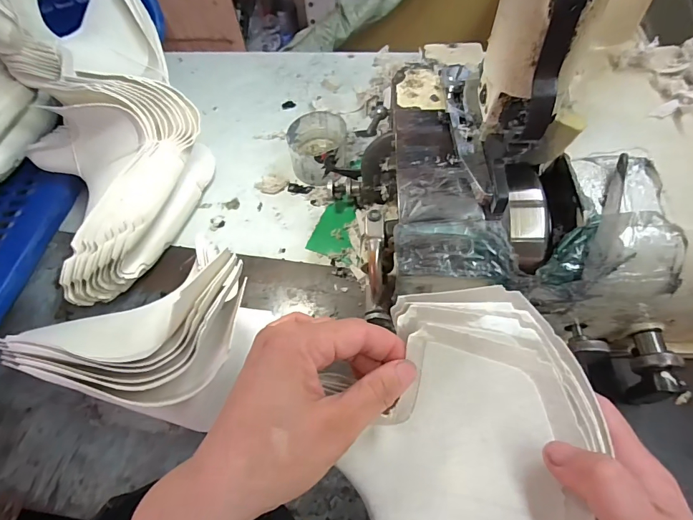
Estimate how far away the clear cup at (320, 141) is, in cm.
47.9
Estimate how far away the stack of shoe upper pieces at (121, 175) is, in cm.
38.8
